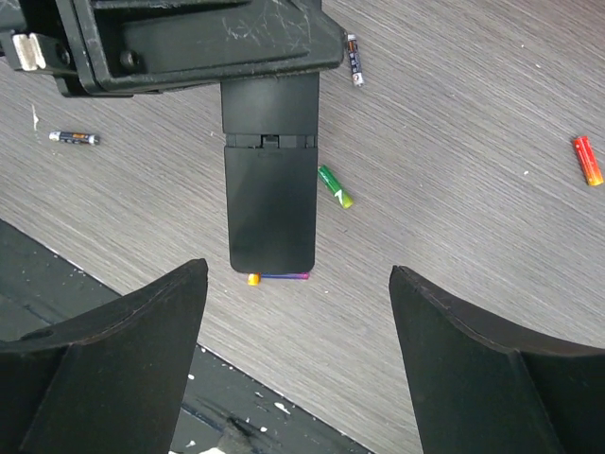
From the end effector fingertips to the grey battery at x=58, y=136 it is 300 mm.
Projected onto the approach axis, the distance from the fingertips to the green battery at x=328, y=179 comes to 155 mm.
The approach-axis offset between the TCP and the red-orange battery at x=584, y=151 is 164 mm.
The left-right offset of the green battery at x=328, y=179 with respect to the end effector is 23 mm to the right.
